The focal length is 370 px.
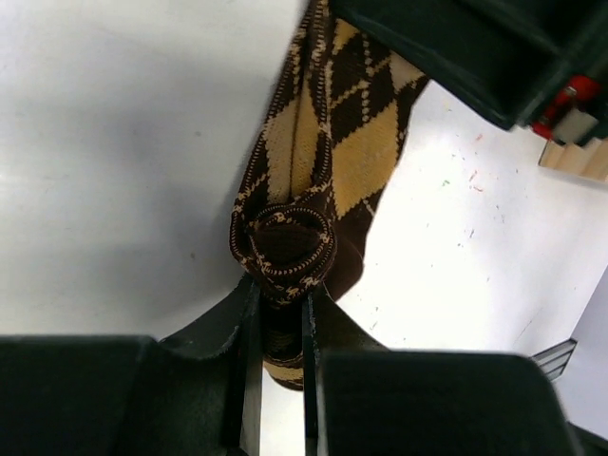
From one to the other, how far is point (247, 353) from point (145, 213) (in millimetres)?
82

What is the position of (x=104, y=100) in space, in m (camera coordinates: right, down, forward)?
(-0.064, -0.042, 0.118)

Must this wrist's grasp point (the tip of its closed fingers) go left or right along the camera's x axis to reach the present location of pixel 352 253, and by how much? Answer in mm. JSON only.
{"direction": "right", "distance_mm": 31}

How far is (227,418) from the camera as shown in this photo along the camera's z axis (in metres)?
0.065

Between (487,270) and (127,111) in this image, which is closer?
(127,111)

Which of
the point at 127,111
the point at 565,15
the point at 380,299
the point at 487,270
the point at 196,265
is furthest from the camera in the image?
the point at 487,270

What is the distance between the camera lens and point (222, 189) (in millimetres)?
154

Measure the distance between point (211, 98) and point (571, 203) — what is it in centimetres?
40.8

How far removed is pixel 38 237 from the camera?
0.122m

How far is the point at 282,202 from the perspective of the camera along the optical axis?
5.78 inches

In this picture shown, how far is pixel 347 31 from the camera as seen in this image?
14.6 centimetres

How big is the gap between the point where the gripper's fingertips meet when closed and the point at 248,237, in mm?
22

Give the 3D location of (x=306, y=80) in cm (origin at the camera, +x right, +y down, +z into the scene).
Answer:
(0.1, -5.8, 14.4)

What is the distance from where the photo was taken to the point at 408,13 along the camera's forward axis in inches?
4.82

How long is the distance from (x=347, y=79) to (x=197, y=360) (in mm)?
136

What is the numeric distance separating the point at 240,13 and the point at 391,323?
0.220m

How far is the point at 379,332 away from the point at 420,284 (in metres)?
0.047

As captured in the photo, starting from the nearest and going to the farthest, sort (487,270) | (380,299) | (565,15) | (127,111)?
(565,15) < (127,111) < (380,299) < (487,270)

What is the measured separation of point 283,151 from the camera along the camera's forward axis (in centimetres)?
14.6

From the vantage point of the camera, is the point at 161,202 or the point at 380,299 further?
the point at 380,299

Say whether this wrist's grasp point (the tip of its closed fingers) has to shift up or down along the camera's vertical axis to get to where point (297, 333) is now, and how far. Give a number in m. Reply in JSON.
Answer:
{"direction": "down", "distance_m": 0.018}

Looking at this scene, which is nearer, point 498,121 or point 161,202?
point 498,121

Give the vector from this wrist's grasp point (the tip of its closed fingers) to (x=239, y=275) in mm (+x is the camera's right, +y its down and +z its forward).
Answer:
(-24, 3, 27)

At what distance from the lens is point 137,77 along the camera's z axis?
0.121 meters

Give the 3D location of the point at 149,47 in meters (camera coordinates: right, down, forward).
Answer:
(-0.050, -0.060, 0.120)

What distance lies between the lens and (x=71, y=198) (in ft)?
0.405

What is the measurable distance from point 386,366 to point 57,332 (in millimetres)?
146
